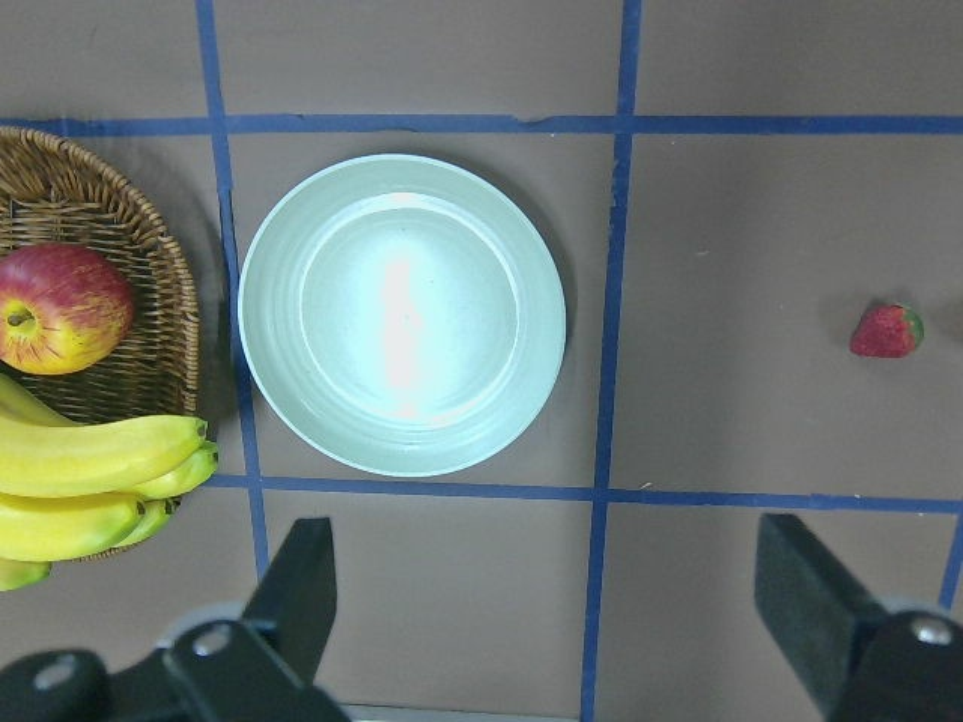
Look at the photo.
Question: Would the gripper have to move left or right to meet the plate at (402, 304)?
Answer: left

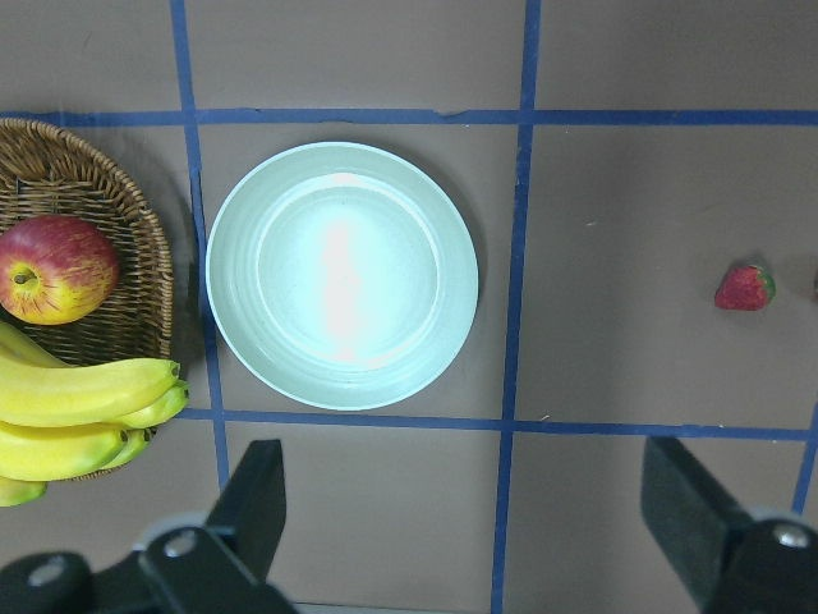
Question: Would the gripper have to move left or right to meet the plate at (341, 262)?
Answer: left

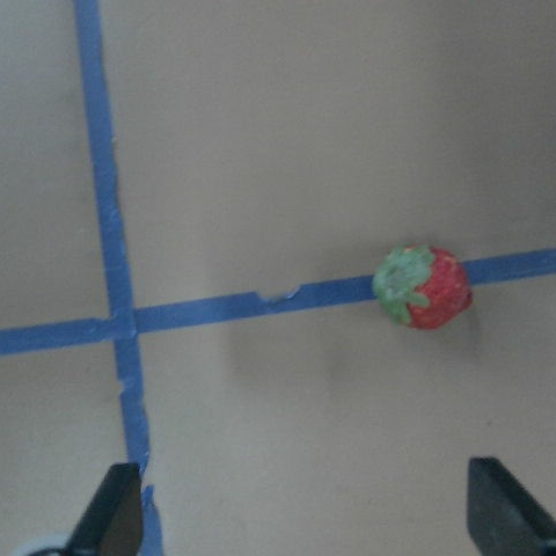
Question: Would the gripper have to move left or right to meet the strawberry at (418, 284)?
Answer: right

